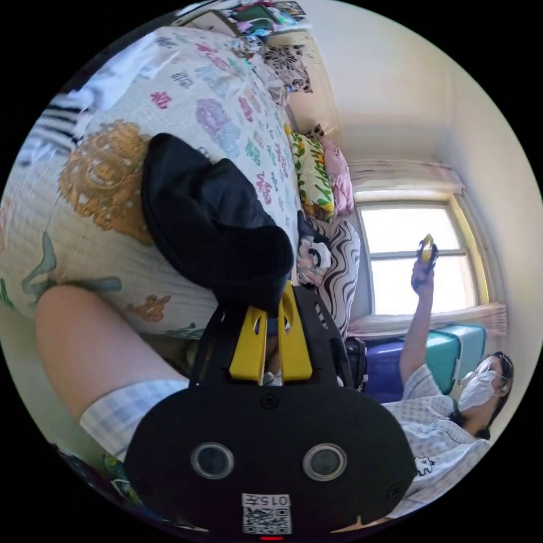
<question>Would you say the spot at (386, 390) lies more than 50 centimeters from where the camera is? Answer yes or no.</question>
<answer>Yes.</answer>
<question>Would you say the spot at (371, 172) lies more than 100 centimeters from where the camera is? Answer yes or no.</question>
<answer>Yes.</answer>
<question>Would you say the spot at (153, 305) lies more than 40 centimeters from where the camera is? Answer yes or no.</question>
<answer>No.</answer>
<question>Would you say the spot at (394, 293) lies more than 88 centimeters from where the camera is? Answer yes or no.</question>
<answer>Yes.</answer>
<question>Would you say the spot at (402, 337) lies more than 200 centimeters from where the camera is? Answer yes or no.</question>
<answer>No.</answer>
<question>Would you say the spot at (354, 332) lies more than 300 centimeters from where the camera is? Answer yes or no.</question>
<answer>No.</answer>
